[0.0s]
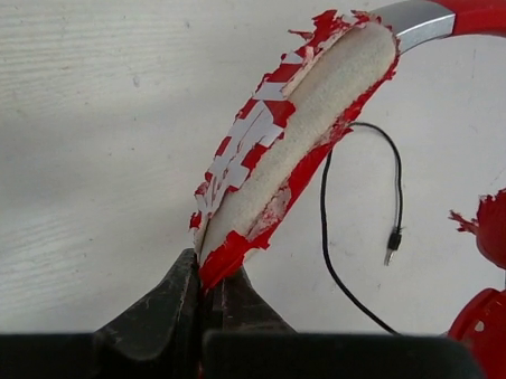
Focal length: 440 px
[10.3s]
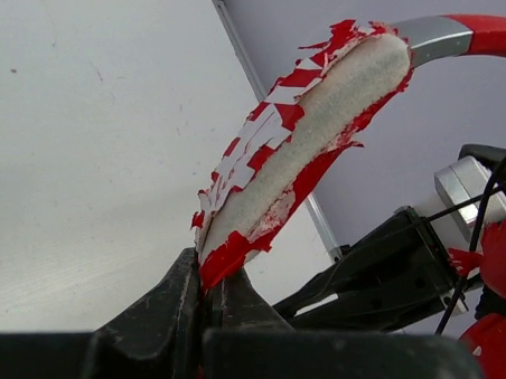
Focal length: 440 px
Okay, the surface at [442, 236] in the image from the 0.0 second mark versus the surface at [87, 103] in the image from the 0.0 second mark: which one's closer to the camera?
surface at [87, 103] in the image from the 0.0 second mark
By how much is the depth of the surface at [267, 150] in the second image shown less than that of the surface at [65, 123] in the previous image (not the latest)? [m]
0.133
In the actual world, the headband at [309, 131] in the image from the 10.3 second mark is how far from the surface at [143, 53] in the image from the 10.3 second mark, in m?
0.631
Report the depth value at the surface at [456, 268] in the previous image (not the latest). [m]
0.436
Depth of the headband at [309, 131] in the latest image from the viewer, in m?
0.103
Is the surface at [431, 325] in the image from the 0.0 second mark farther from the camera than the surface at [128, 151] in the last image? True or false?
False.
